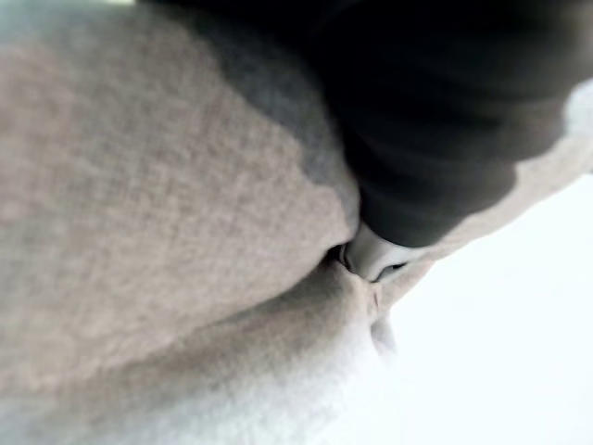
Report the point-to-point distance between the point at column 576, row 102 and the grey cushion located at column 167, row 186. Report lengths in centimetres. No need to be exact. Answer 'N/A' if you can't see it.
Best guess: 9 cm.

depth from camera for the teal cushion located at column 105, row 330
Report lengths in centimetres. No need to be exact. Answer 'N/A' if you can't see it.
N/A

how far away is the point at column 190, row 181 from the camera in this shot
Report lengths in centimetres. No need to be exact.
I'd estimate 5 cm.

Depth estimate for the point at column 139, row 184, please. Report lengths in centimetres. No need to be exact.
Close to 5 cm.

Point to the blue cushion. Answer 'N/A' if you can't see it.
N/A

